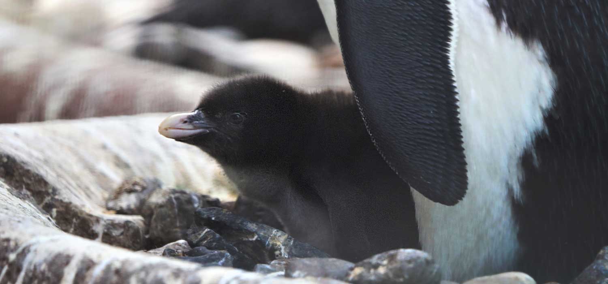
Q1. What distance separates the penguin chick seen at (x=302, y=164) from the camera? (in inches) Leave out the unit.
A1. 27.4

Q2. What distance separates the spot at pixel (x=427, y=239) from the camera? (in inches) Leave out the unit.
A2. 26.0

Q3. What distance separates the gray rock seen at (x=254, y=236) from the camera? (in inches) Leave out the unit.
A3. 25.6

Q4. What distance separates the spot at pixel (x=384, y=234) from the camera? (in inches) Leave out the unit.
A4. 26.6

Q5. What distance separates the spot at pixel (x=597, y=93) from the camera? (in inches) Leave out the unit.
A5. 24.5

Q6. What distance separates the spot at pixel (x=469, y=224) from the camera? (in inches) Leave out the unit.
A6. 25.4

